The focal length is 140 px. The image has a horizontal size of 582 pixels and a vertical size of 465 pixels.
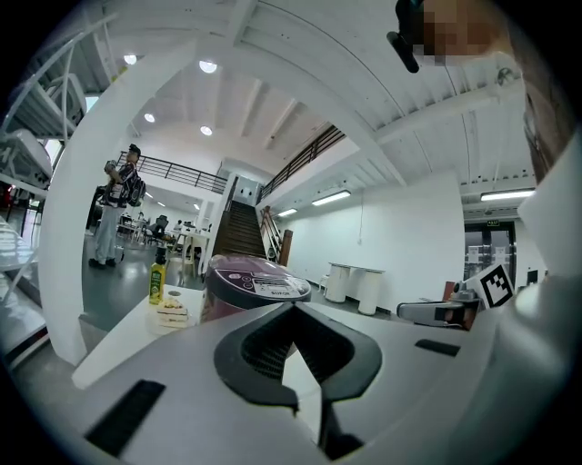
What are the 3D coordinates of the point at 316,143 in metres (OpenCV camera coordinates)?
(0.665, -2.360, 3.085)

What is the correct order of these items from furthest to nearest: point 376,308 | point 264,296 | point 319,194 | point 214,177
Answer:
point 214,177 → point 319,194 → point 376,308 → point 264,296

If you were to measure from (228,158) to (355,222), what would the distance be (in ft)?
22.434

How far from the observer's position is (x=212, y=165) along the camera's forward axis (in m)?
5.823

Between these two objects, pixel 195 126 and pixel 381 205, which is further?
pixel 195 126

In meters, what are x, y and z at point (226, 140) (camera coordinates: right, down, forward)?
(-3.349, -5.008, 5.993)

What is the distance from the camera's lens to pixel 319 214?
4.218m

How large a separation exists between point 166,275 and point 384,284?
378.3cm

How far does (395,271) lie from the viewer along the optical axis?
6.784 ft

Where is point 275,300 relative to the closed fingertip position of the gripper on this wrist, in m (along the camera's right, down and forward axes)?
(-0.035, 0.061, 0.117)

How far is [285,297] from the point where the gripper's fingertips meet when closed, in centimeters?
14.9

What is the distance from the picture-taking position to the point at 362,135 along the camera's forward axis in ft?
4.616

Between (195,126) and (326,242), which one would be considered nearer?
(326,242)

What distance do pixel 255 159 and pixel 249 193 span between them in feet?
6.700

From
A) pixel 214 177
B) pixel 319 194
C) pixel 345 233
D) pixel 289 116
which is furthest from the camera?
pixel 214 177

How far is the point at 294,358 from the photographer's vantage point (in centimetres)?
31.4

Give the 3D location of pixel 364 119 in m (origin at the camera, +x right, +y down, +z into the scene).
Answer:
(0.974, -1.545, 1.373)

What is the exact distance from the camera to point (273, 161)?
7.178 meters

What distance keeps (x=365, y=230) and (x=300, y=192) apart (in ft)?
6.311

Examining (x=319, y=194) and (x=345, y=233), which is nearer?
(x=345, y=233)

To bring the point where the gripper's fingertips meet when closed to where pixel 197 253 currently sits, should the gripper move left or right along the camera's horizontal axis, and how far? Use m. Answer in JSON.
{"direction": "left", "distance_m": 2.467}

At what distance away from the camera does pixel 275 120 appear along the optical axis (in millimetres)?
5176

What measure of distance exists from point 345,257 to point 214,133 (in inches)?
323.49

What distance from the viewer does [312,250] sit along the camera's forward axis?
4.151 meters

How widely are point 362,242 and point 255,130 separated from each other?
714.8cm

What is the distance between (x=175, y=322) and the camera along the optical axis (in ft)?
0.913

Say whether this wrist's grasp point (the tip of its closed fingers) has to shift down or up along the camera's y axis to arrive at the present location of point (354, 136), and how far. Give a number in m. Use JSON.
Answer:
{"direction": "up", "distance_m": 1.329}
